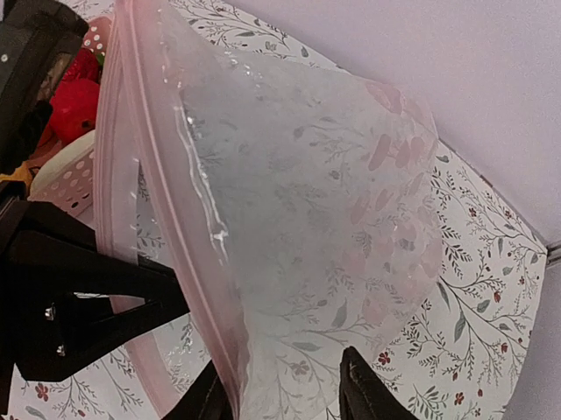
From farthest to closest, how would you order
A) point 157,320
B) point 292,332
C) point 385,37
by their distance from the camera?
1. point 385,37
2. point 292,332
3. point 157,320

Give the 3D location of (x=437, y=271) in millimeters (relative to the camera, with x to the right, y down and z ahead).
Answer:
(189, 77, 323)

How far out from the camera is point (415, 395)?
0.26 m

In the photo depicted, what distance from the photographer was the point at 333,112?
0.39 metres

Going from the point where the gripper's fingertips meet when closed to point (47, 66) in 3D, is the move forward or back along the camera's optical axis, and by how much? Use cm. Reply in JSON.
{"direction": "back", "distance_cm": 2.8}

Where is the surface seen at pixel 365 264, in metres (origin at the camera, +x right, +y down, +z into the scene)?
(0.090, 0.060, 0.307)

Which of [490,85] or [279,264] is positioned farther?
[490,85]

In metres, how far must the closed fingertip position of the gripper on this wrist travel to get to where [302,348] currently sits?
0.18

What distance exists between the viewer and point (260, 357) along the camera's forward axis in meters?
0.25

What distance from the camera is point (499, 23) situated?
0.821 ft

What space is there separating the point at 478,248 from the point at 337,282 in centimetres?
22.2

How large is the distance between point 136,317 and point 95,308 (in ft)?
0.07

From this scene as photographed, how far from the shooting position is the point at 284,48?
0.43m

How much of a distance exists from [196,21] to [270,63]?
166mm

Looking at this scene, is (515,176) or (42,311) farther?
(515,176)

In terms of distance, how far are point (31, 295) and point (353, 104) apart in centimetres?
41.6

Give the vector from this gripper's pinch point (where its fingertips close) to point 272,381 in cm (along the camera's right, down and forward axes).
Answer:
(-1.0, 10.7, 14.9)

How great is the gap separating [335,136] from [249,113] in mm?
112

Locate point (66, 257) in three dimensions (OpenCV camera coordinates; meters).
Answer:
(-0.074, 0.017, 0.083)

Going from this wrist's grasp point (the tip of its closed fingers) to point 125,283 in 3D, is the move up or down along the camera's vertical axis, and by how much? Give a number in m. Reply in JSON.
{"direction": "up", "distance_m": 0.024}

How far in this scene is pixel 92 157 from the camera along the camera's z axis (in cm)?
22.5

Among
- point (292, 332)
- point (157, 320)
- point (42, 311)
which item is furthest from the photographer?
point (292, 332)

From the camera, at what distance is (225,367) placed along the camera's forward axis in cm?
8.3

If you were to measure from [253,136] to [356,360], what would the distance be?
0.30 m

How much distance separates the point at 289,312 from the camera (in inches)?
10.67

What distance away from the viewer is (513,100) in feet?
1.01
